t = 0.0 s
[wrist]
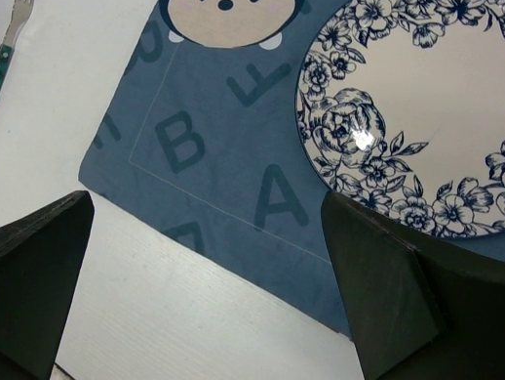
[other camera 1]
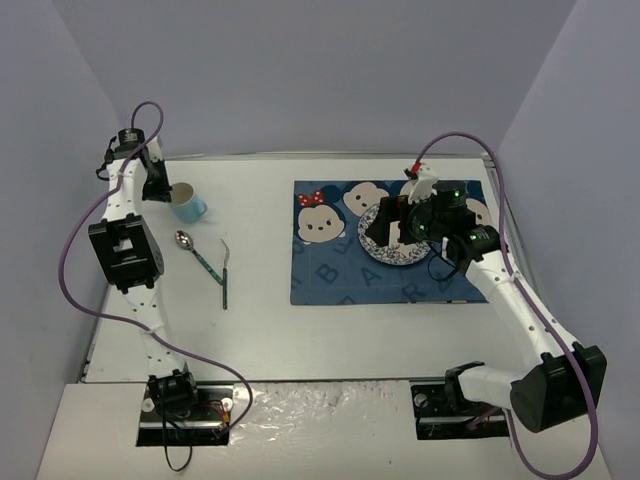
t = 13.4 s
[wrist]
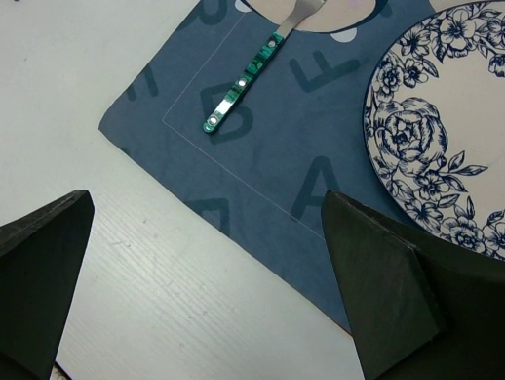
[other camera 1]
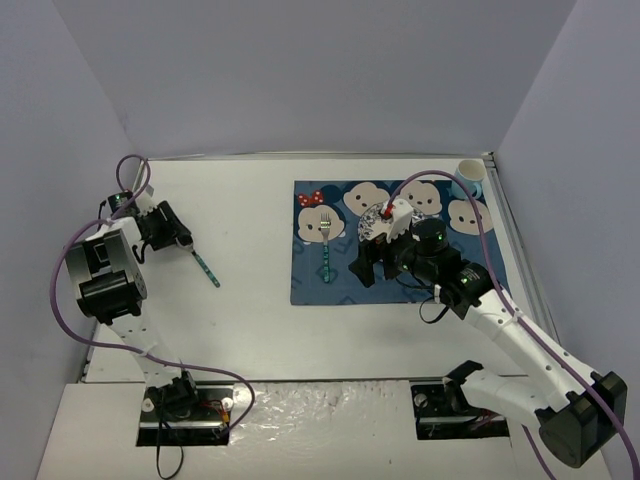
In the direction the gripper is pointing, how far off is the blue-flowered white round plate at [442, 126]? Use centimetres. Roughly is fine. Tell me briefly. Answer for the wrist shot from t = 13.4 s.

Roughly 14 cm ahead of the tips.

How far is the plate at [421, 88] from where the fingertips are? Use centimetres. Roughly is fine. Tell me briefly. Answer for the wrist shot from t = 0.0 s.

Approximately 25 cm.

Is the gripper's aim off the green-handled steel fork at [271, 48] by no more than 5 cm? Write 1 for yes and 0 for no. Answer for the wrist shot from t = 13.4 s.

0

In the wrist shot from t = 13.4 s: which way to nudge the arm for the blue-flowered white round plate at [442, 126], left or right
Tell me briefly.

I'm going with right.

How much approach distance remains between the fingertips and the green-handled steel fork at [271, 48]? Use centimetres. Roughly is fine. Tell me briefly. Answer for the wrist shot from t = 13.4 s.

Close to 22 cm.

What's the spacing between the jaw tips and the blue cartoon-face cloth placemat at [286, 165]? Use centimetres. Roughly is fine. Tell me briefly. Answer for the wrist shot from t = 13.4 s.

Looks like 21 cm.

